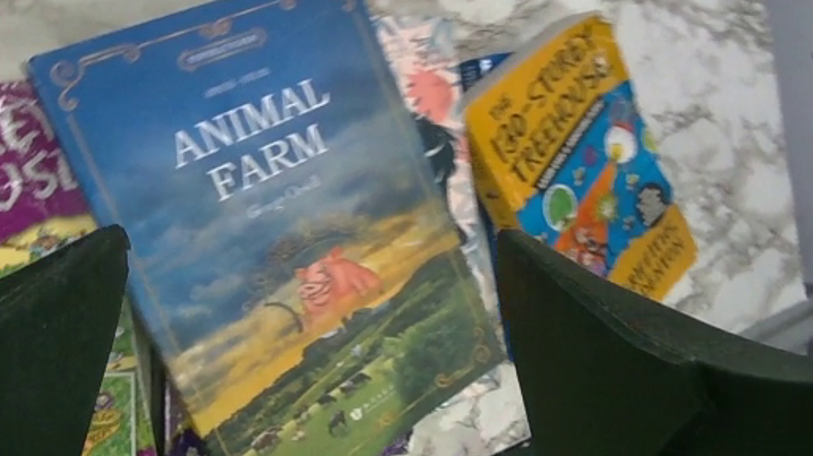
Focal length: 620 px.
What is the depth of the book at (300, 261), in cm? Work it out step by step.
Actual size ≈ 20.7 cm
Endpoints: (184, 11), (386, 446)
Size in pixels = √((386 - 184)² + (446 - 11)²) = 480 px
Distance = focal length × actual size / size in pixels = 620 × 20.7 / 480 = 26.7 cm
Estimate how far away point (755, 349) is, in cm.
7.8
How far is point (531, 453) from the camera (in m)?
0.407
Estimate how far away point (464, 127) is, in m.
0.341
